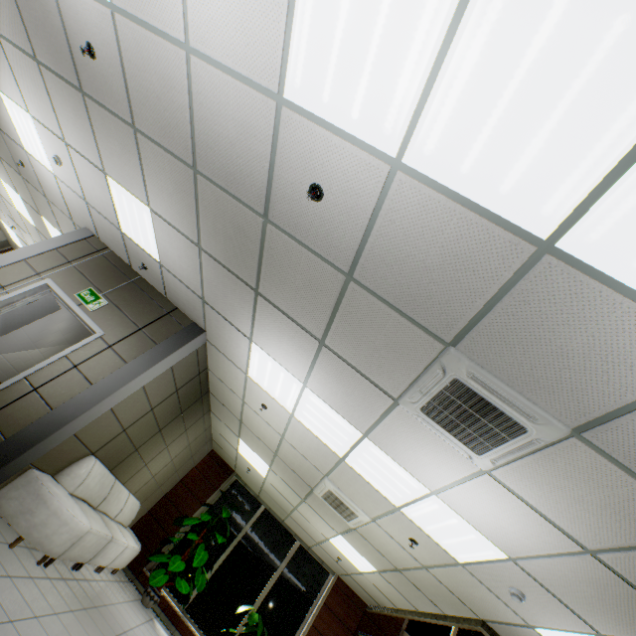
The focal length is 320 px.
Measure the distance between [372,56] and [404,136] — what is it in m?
0.46

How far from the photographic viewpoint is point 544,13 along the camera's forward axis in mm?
1339

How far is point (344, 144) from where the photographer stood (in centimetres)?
217

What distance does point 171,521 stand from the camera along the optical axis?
28.3 feet

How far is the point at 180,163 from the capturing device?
3.38 m

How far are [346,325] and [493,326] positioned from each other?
4.31ft

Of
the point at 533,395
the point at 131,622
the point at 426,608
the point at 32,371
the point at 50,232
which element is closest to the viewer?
the point at 533,395

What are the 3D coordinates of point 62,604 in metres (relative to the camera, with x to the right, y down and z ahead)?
(-3.03, 3.39, 3.76)

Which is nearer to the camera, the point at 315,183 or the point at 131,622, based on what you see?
the point at 315,183

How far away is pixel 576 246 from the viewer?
169 centimetres

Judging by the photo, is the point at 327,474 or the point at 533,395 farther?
the point at 327,474

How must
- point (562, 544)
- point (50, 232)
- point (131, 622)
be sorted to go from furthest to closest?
point (50, 232)
point (131, 622)
point (562, 544)

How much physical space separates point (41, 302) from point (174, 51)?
189 inches

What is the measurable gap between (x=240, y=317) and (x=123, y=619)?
17.9 feet

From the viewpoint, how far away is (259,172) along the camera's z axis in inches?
109

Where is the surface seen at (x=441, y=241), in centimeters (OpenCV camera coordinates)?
(82, -51, 211)

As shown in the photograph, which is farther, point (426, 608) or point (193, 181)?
point (426, 608)

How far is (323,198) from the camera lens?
250 centimetres

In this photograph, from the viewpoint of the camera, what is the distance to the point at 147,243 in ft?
16.2

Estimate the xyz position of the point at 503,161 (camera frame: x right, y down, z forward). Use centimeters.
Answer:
(98, -83, 169)

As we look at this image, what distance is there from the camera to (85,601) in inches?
174

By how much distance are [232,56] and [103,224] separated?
4.54 m

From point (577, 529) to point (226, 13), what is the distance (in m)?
4.84
